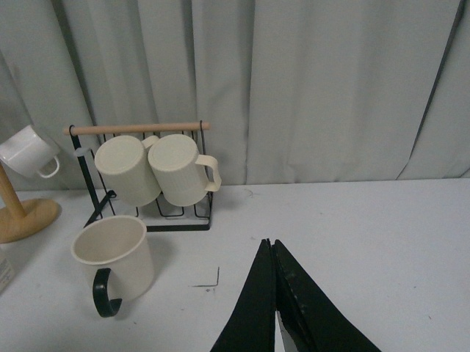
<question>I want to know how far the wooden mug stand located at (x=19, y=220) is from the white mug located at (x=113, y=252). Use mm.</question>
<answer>Going straight from the wooden mug stand located at (x=19, y=220) to the white mug located at (x=113, y=252) covers 246 mm.</answer>
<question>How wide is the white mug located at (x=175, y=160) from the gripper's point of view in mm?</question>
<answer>To grasp the white mug located at (x=175, y=160), the gripper must open about 87 mm.</answer>
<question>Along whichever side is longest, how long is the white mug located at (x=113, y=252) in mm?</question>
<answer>The longest visible dimension of the white mug located at (x=113, y=252) is 117 mm.</answer>
